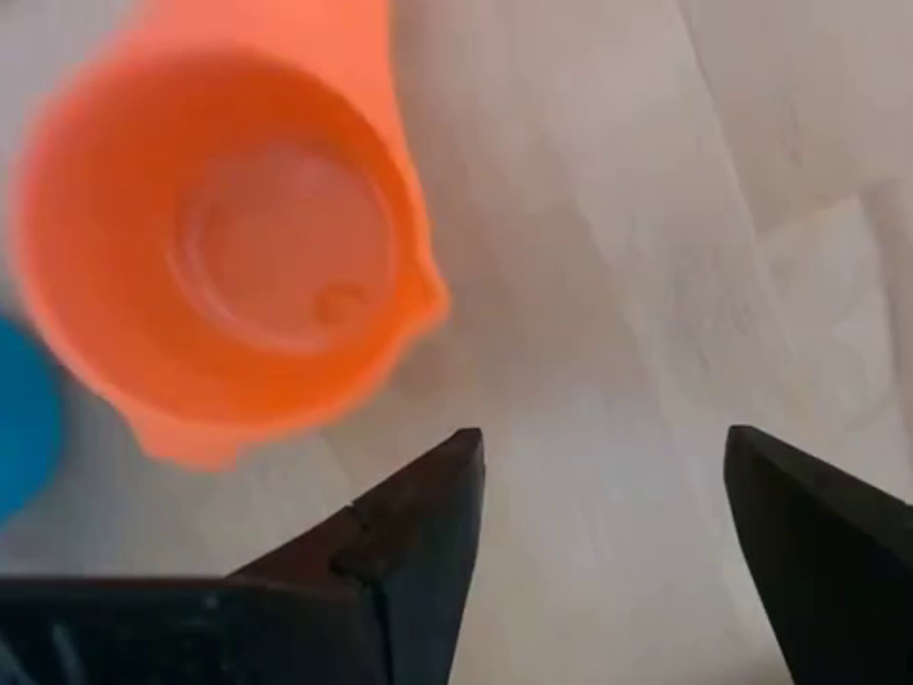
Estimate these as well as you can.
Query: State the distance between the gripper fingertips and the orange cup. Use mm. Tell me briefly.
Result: 111 mm, roughly.
